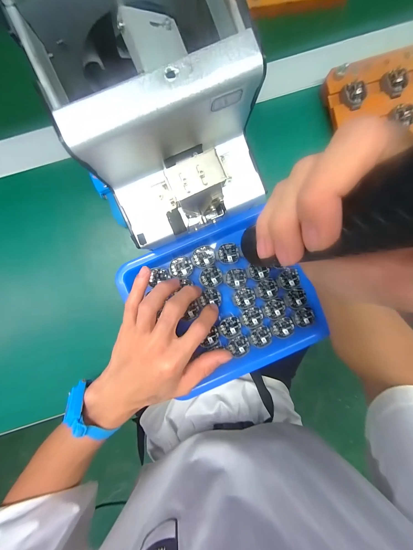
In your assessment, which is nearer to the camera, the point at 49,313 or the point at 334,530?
the point at 334,530

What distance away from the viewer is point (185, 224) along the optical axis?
191 mm

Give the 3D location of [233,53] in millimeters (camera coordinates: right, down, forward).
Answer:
(15, -122, 121)

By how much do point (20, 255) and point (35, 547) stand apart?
0.45m

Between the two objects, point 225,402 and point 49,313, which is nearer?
point 225,402

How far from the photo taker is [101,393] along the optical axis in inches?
8.92

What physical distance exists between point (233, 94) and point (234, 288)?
0.594 ft

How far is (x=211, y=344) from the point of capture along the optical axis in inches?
10.49

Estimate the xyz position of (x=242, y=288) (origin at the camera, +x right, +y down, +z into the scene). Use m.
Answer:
(0.043, 0.016, 0.265)

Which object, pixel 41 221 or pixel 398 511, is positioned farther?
pixel 41 221

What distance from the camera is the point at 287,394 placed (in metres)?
0.48

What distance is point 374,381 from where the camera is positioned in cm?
25.8

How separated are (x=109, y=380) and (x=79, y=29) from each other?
28.0cm

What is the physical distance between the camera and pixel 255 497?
226mm

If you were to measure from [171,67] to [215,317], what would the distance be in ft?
0.65

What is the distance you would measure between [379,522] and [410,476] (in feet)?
0.15

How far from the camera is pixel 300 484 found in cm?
22.3

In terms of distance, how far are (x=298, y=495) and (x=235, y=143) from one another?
0.33m

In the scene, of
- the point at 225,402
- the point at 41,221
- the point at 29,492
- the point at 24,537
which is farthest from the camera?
the point at 41,221

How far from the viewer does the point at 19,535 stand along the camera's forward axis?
21.8cm

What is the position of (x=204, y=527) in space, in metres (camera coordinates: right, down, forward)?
(-0.002, 0.244, 0.213)

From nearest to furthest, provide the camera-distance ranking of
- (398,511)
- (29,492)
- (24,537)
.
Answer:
(398,511) → (24,537) → (29,492)

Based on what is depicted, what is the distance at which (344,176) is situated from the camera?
81mm
